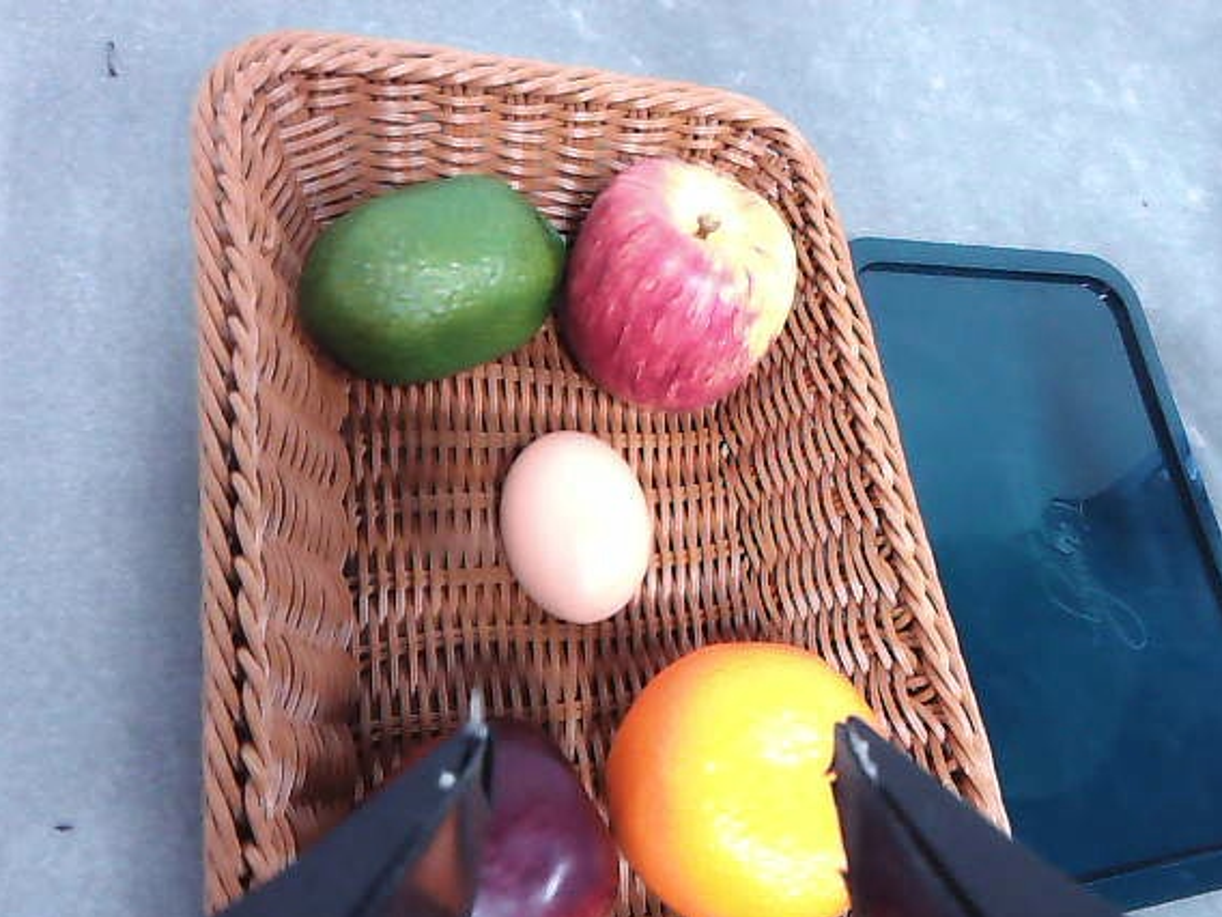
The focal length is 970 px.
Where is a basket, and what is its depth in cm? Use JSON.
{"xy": [270, 541], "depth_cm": 23.5}
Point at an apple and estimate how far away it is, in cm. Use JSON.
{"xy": [678, 283], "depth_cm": 28.3}
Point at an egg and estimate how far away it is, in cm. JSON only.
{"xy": [575, 528], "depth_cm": 27.6}
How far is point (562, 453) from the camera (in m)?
0.287
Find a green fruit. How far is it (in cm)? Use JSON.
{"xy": [433, 278], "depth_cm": 27.4}
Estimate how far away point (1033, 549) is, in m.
0.389
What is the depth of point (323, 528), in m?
0.272
